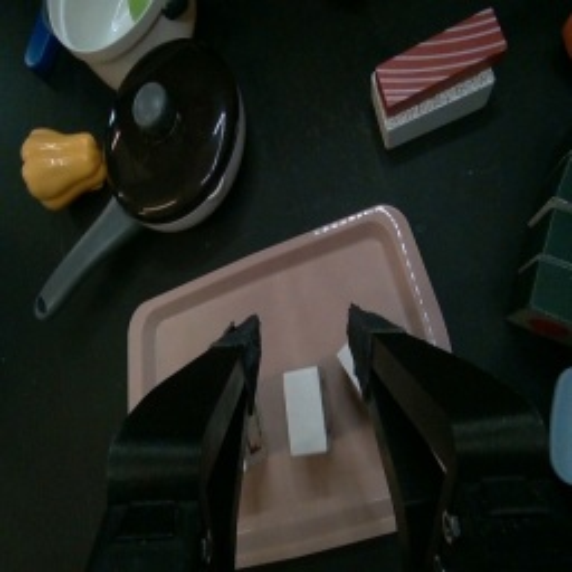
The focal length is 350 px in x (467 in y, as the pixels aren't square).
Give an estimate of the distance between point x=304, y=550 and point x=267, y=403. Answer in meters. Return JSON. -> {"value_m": 0.067}
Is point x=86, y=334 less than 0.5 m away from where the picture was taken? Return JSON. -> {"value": true}
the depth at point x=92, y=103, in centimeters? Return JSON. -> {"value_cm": 31.6}
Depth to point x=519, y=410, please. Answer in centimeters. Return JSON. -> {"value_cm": 7.5}
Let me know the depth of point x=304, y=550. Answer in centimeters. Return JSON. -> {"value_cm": 20.1}
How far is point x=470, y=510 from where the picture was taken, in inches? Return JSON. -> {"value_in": 2.7}
